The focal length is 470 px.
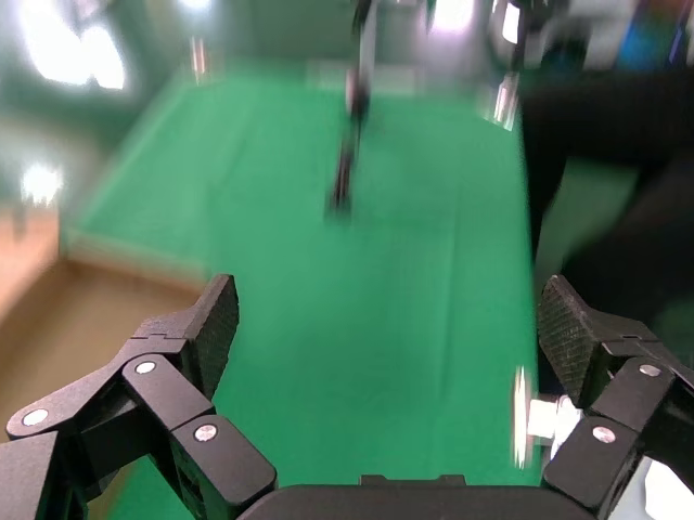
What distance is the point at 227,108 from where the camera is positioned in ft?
2.425

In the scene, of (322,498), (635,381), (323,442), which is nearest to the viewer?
(322,498)

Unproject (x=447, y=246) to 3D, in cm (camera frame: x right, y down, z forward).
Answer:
(12.6, -1.7, 59.0)

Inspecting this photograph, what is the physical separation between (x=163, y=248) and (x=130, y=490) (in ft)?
0.891

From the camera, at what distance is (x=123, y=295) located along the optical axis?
0.529 meters

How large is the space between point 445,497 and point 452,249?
1.746ft

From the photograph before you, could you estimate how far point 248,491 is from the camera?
7.4cm

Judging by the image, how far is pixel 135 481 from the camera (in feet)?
1.402

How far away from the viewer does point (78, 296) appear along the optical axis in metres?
0.526

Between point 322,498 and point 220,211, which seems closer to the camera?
point 322,498

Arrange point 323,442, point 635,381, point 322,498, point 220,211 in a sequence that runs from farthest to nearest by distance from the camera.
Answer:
point 220,211, point 323,442, point 635,381, point 322,498

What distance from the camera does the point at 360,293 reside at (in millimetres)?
548

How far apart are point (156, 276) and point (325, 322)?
192 millimetres

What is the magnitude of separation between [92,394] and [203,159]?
616 mm

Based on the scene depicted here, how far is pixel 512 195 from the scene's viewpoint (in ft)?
2.120

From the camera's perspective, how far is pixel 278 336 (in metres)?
0.513

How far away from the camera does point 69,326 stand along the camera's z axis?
0.505 meters

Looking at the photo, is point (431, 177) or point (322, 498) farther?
point (431, 177)

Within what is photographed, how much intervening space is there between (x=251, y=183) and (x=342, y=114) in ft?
0.646

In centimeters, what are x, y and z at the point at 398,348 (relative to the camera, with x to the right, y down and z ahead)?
(5.6, 9.6, 50.8)

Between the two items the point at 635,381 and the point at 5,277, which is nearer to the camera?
the point at 635,381

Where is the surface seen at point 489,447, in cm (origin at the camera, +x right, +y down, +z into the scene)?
(13.8, 18.2, 44.8)
